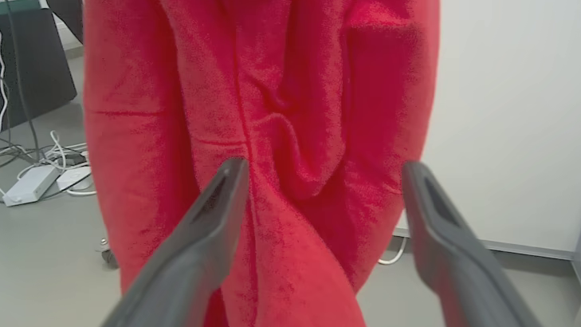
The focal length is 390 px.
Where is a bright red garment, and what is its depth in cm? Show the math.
Pixel: (265, 61)
Edges: (90, 153), (419, 153)
Apparent span = 419 − 90 = 329 px
Real span ≈ 11.7 cm
Depth = focal length × real span ÷ apparent span = 390 × 11.7 ÷ 329 = 13.9 cm
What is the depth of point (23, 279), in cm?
83.9
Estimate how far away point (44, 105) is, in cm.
182.4
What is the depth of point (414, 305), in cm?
73.2
